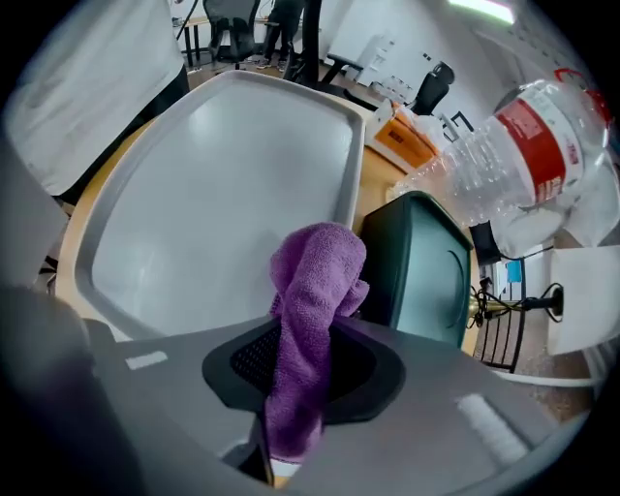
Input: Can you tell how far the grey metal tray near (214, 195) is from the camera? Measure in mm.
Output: 131 mm.
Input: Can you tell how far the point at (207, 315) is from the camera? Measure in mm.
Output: 110 mm.
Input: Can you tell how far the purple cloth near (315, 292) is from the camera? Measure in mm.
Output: 90 mm.
